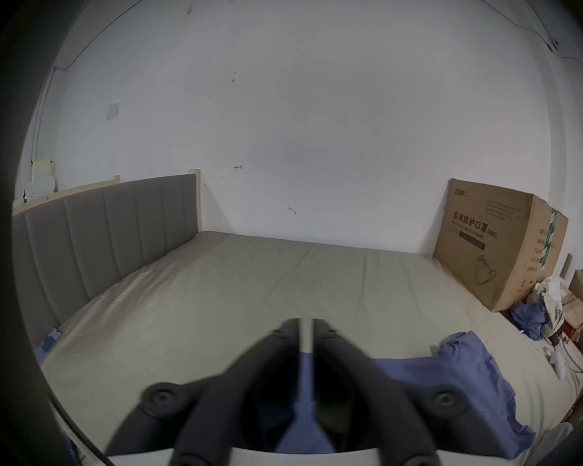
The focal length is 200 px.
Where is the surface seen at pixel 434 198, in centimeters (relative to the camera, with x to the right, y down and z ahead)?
(84.2, -21.1, 93.5)

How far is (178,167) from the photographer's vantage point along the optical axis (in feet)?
3.61

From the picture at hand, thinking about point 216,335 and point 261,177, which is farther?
point 261,177

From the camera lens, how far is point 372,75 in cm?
77.8

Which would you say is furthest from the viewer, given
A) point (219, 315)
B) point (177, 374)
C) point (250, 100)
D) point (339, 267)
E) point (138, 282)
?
point (250, 100)

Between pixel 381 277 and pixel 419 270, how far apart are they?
0.881 ft

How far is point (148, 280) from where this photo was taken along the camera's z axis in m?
0.59

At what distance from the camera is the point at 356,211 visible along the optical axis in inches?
40.72

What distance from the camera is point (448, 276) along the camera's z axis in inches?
29.61

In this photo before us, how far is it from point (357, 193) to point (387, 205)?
0.631 feet

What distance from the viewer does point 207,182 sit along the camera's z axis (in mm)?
1108

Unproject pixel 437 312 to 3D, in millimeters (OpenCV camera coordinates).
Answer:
(498, 275, 505)

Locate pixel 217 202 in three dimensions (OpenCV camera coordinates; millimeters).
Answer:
(-459, -187, 1138)

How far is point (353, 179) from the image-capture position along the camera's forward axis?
984 millimetres

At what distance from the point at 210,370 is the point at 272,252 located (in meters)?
0.64

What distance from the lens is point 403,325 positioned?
18.45 inches

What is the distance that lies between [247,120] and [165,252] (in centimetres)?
82.3

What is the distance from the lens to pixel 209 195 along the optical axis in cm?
113.1

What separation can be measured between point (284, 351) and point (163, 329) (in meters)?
0.51

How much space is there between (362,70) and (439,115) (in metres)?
0.52

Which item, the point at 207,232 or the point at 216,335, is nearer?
the point at 216,335

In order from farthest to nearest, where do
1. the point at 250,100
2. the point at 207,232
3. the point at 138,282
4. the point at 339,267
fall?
the point at 207,232 > the point at 250,100 > the point at 339,267 > the point at 138,282

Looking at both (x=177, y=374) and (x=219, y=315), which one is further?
(x=219, y=315)
